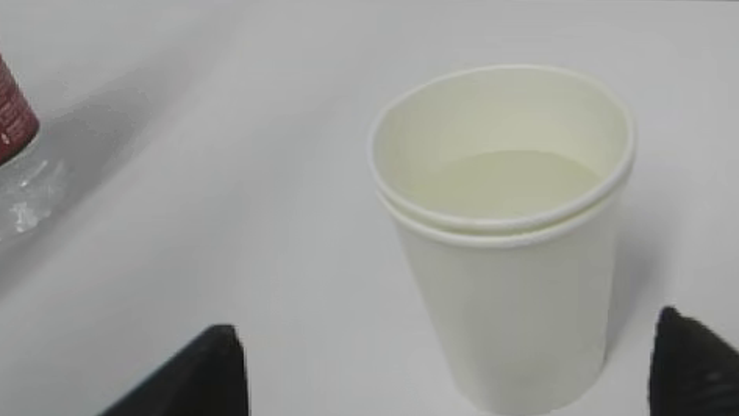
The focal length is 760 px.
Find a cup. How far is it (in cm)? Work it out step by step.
Pixel: (502, 163)
Opposite edges: (471, 70), (595, 378)
Apparent size = sqrt((595 - 471)^2 + (378 - 70)^2) = 332 px
Physical size ≈ 10.6 cm
Depth = focal length * physical size / apparent size = 760 * 10.6 / 332 = 24.3 cm
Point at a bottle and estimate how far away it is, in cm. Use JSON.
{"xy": [8, 172], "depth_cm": 34.9}
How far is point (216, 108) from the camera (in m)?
0.43
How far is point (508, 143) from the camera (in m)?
0.25
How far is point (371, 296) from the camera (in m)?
0.30
